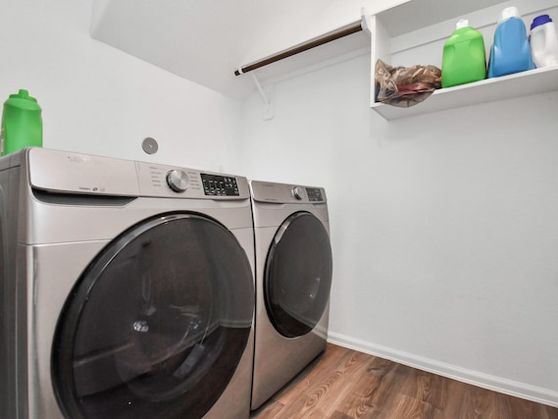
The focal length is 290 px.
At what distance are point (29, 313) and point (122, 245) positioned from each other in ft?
0.69

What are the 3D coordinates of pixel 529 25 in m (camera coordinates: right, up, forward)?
(1.12, 0.83, 1.35)

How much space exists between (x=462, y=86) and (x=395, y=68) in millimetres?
347

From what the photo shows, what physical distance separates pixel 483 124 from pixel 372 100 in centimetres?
55

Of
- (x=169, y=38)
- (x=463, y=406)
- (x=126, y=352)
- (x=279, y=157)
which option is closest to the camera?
(x=126, y=352)

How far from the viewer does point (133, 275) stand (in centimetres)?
69

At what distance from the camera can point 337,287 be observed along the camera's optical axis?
185 centimetres

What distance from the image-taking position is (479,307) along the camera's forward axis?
146 cm

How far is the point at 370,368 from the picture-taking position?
1.55 meters

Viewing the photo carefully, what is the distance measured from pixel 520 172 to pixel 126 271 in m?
1.67

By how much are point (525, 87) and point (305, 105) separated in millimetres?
1155

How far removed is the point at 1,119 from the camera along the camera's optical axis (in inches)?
44.1

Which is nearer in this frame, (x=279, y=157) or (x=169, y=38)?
(x=169, y=38)

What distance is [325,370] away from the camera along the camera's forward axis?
1508mm

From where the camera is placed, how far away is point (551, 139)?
4.35 ft

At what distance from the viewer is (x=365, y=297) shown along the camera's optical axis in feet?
5.77

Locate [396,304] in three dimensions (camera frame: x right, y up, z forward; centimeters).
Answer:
(66, -54, 166)

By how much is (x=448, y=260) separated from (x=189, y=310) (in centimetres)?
133

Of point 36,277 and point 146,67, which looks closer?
point 36,277

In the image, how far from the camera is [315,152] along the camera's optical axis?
1959 mm

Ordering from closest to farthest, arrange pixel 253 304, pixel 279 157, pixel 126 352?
pixel 126 352
pixel 253 304
pixel 279 157

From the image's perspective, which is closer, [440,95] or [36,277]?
[36,277]

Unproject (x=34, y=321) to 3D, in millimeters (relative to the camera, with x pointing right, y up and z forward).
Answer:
(-490, -224, 555)
